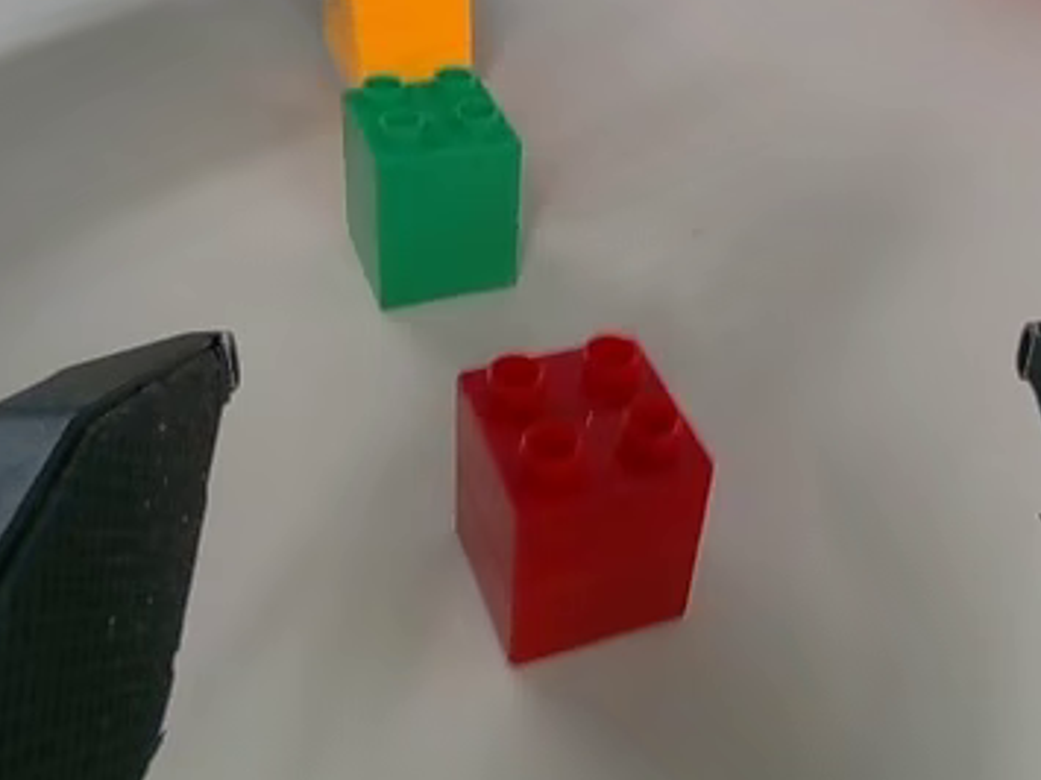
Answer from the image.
the green cube at (x=432, y=151) measured width: 3.9 centimeters.
distance the red cube at (x=582, y=467) to the orange-yellow cube at (x=400, y=19): 17.9 centimeters.
